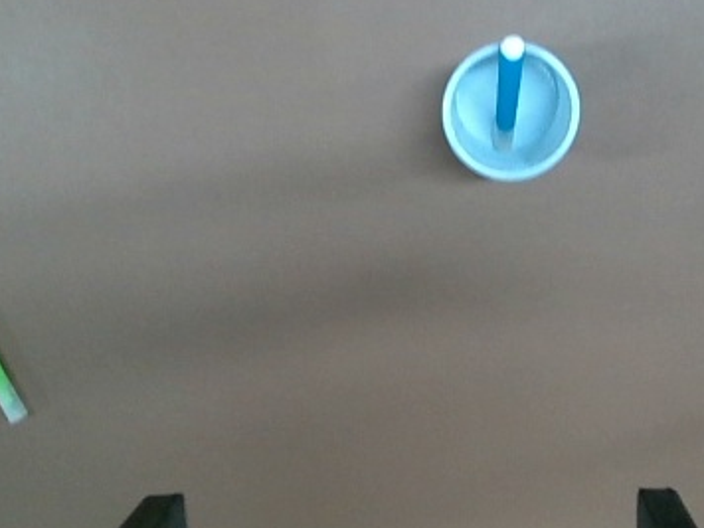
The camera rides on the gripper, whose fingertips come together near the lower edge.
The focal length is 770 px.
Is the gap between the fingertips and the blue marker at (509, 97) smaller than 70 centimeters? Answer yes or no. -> Yes.
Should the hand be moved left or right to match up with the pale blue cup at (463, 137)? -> Right.
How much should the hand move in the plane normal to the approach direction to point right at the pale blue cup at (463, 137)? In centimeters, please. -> 1.4 centimeters right, 8.0 centimeters up.
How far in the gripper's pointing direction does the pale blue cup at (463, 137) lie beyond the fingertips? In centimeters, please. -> About 39.4 centimeters.
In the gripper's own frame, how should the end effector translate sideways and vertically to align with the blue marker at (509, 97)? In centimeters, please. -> 4.6 centimeters right, 10.7 centimeters up.
